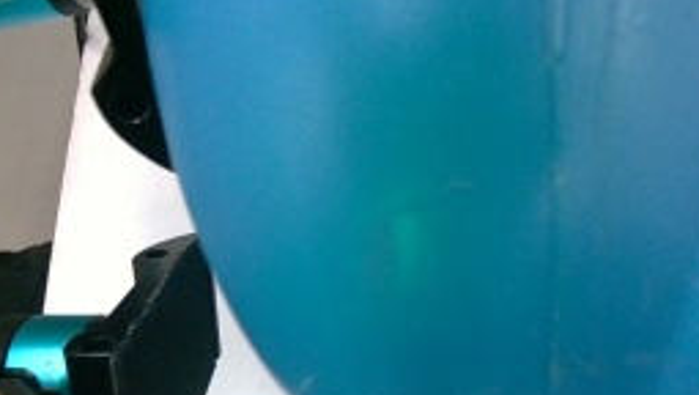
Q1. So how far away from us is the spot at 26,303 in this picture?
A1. 0.362 metres

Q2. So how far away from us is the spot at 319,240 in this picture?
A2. 0.041 metres

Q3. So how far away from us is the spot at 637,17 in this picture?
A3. 0.036 metres

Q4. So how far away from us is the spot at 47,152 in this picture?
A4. 0.933 metres

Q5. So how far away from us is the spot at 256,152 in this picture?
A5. 0.041 metres

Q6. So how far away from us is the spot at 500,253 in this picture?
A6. 0.042 metres

